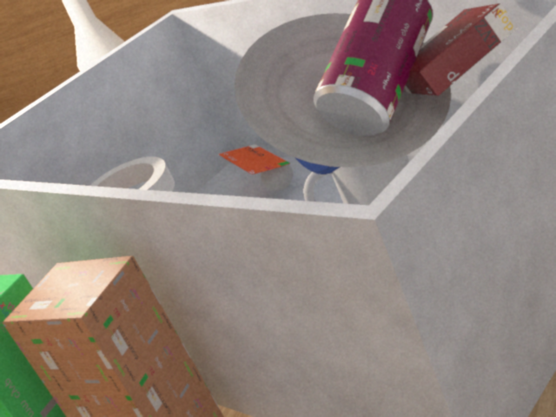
Operator: nearer the camera? the can at 372,64 or point 514,39
Robot: can at 372,64
Operator: The ball at 277,177 — depth in centimeters? Leave out the unit.
Robot: 100.2
Operator: Which would the camera see as farther away: the card at 254,159 or the box at 458,48?
Robot: card
Operator: Can you tell if point 377,230 is closer to the camera than point 508,280? (Y/N)
Robot: Y
Operator: Which one is more distant from the lens: point 314,359 or point 460,85?
Robot: point 460,85
